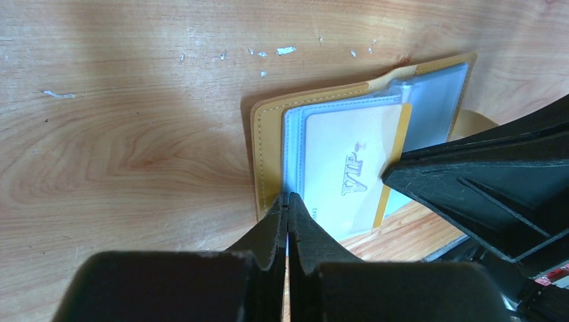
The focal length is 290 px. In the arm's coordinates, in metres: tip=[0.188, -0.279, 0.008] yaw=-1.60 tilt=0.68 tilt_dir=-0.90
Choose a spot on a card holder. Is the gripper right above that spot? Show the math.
Card holder: at (265, 154)
Going straight down, the gripper lands at: (281, 192)
Error right in the picture ≈ -0.012 m
Error up in the picture ≈ 0.027 m
Picture right, in the arm's axes = (cos(yaw), sin(yaw)) = (cos(-1.60), sin(-1.60)) = (-0.029, -1.000)
Picture up, in the arm's axes = (-sin(yaw), cos(yaw)) = (1.000, -0.029)
Move = error right * picture right + error up * picture up = -0.012 * (-0.029, -1.000) + 0.027 * (1.000, -0.029) = (0.027, 0.011) m
Goal = tip + move = (0.188, -0.279) + (0.027, 0.011) = (0.215, -0.268) m
Length of the move = sqrt(0.027^2 + 0.011^2) = 0.029 m
Lined up (within 0.02 m)? 0.029 >= 0.02, so no
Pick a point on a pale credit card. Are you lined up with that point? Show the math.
Pale credit card: at (342, 154)
Going straight down, the gripper lands at: (281, 192)
Error right in the picture ≈ 0.026 m
Error up in the picture ≈ 0.022 m
Picture right, in the arm's axes = (cos(yaw), sin(yaw)) = (cos(-1.60), sin(-1.60)) = (-0.029, -1.000)
Picture up, in the arm's axes = (-sin(yaw), cos(yaw)) = (1.000, -0.029)
Move = error right * picture right + error up * picture up = 0.026 * (-0.029, -1.000) + 0.022 * (1.000, -0.029) = (0.021, -0.027) m
Goal = tip + move = (0.188, -0.279) + (0.021, -0.027) = (0.209, -0.306) m
Length of the move = sqrt(0.021^2 + (-0.027)^2) = 0.034 m
Lined up (within 0.02 m)? 0.034 >= 0.02, so no
